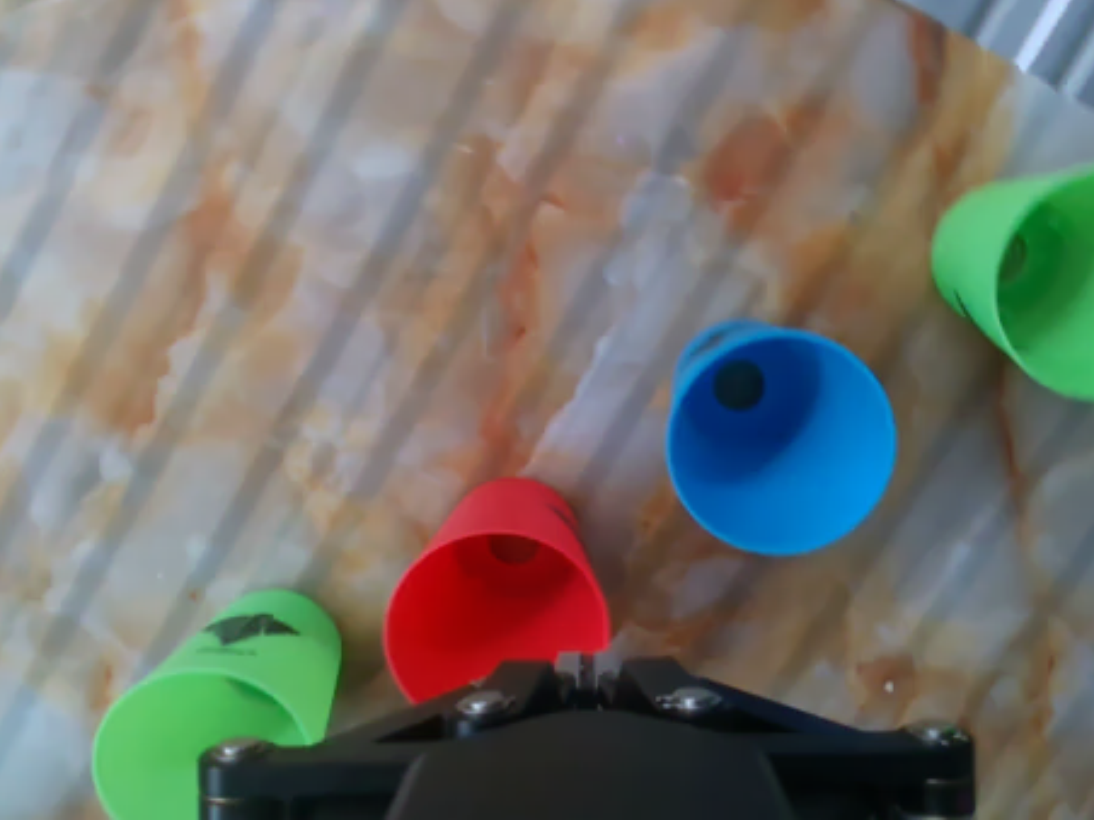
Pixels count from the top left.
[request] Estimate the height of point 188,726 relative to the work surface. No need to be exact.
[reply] 4 centimeters.
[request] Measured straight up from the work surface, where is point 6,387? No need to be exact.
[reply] 0 centimeters.
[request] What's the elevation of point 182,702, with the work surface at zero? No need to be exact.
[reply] 3 centimeters.
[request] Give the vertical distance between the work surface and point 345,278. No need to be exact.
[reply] 0 centimeters.
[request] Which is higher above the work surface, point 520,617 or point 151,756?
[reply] Point 151,756.
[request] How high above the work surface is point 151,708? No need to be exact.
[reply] 5 centimeters.
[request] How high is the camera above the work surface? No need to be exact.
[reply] 43 centimeters.
